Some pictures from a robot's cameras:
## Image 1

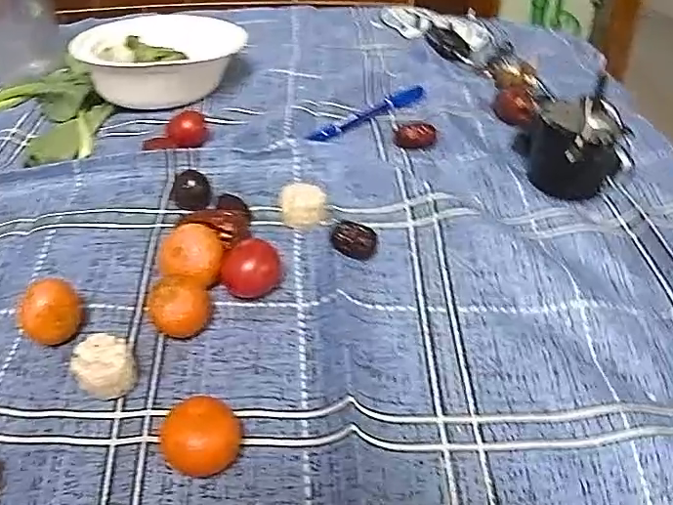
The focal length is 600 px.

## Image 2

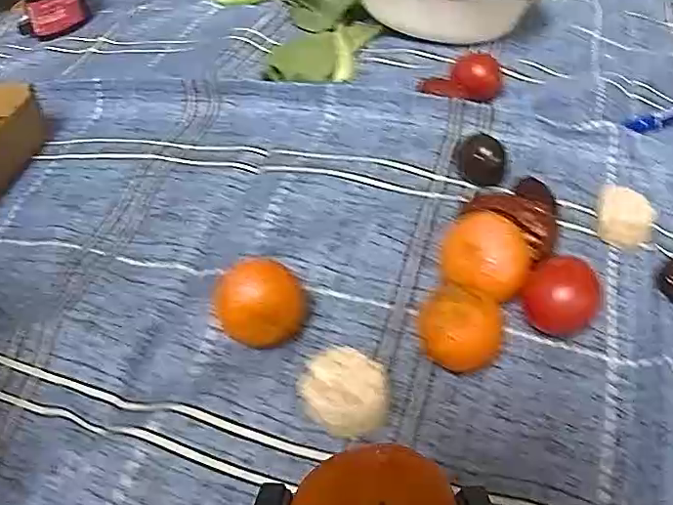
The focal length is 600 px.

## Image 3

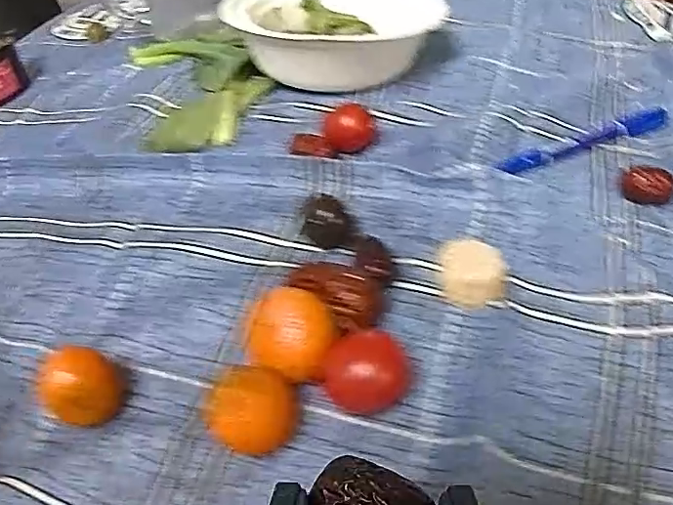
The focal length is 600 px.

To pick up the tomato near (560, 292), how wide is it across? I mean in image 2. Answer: about 0.030 meters
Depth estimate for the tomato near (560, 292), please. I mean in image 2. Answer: about 0.214 meters
